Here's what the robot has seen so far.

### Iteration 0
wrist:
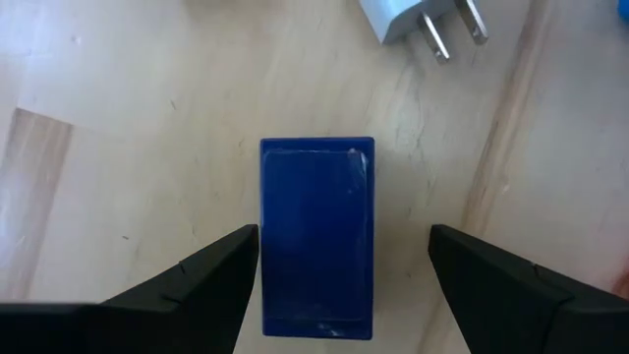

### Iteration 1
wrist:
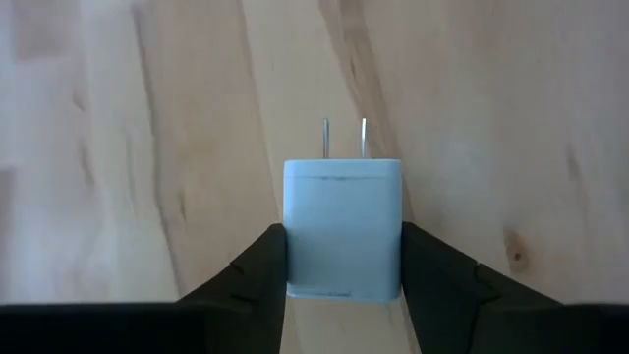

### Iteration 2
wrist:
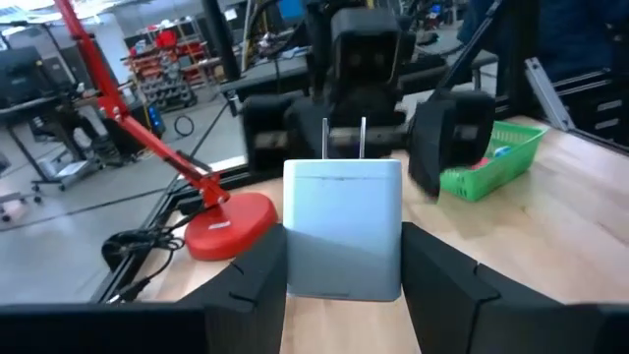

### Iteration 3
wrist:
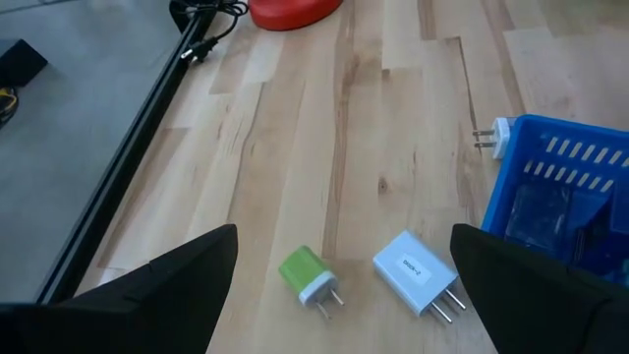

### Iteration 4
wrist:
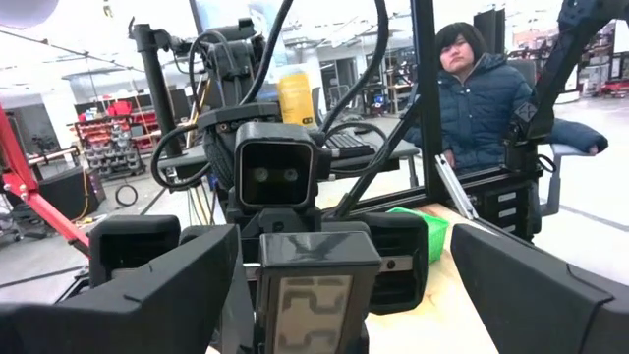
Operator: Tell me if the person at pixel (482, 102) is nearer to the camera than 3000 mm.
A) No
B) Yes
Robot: B
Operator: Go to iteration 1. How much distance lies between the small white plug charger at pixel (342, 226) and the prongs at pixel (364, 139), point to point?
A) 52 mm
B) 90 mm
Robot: A
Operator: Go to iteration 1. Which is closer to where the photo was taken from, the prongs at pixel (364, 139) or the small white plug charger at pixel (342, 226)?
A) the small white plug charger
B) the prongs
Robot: A
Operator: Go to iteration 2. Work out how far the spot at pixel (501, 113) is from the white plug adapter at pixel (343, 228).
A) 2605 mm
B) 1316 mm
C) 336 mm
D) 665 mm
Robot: D
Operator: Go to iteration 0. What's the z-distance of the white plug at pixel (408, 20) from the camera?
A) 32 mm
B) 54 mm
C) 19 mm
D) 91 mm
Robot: D
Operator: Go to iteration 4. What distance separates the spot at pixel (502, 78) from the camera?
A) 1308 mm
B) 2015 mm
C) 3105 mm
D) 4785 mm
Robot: A
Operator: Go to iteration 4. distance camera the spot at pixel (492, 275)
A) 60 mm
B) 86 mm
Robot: B
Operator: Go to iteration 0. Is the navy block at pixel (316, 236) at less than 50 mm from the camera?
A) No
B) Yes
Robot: A
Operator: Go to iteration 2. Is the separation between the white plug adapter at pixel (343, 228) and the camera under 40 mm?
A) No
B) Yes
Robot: A
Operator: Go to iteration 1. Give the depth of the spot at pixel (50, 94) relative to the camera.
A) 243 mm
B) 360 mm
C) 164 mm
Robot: C
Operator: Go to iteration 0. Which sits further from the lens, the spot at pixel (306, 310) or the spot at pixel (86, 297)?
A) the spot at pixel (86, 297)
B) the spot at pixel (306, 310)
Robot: A
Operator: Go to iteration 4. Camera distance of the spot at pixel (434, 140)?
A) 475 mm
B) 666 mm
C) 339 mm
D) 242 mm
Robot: B
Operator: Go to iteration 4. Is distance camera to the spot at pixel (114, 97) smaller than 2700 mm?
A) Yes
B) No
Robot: B
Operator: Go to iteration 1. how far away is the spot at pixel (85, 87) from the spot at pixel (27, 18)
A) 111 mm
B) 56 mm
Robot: B
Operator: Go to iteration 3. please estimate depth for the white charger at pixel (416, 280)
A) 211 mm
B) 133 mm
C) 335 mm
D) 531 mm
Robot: A
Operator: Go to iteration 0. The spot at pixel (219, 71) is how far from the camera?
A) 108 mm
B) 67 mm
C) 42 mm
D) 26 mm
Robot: A
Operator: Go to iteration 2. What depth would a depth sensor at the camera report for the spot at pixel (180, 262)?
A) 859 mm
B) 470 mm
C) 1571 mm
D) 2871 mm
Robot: B
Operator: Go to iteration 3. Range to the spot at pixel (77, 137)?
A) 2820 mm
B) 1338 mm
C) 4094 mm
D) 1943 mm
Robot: D
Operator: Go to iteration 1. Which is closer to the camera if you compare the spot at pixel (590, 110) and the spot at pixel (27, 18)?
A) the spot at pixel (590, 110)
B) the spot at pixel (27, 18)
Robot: A
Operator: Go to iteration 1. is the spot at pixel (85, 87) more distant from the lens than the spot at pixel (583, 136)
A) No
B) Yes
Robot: B
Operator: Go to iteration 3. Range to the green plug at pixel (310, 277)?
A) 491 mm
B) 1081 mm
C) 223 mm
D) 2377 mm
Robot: C
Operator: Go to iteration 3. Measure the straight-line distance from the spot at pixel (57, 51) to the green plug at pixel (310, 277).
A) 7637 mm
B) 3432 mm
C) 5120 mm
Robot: B
